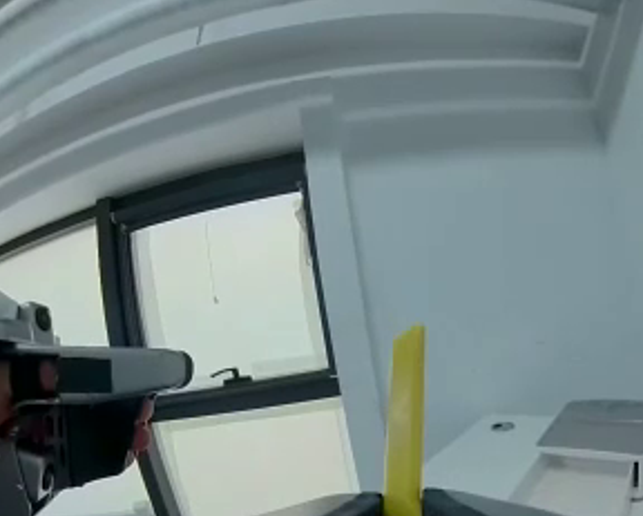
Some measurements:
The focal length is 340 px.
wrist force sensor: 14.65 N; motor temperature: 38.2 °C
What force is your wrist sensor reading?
The wrist force sensor reads 14.65 N.

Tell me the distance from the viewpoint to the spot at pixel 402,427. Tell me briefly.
Somewhere near 10.2 centimetres.

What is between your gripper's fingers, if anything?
A flat yellow strip with a slanted tip

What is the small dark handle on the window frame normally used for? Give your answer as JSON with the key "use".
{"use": "opening, closing and latching the window"}

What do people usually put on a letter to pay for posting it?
A postage stamp

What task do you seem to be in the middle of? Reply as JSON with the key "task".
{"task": "holding or moving a thin yellow object"}

